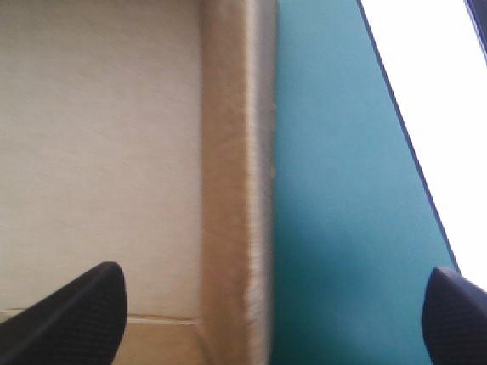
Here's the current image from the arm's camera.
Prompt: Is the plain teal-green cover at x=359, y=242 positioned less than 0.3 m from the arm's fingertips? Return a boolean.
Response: True

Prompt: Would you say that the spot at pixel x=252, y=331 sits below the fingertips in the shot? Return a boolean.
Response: True

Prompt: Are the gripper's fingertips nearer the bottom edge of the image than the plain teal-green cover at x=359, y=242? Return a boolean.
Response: True

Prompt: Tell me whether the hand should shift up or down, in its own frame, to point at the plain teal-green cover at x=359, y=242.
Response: Down

